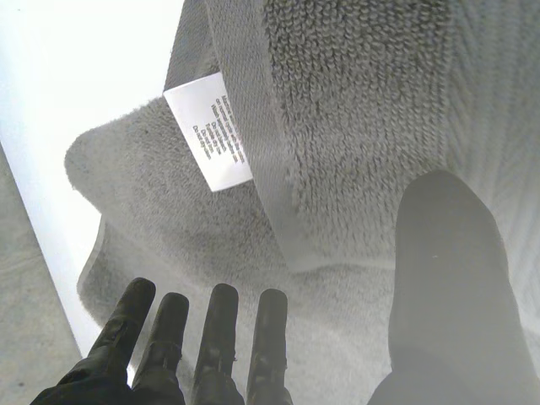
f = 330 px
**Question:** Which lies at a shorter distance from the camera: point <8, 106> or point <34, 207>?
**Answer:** Point <8, 106>, I think.

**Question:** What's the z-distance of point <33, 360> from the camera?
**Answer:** Close to 60.2 centimeters.

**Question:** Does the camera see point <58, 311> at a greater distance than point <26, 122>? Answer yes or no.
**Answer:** Yes

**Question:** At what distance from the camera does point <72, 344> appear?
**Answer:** The depth is 65.1 centimeters.

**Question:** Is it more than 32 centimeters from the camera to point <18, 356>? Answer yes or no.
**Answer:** Yes

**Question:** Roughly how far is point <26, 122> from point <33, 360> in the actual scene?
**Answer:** Close to 44.0 centimeters.

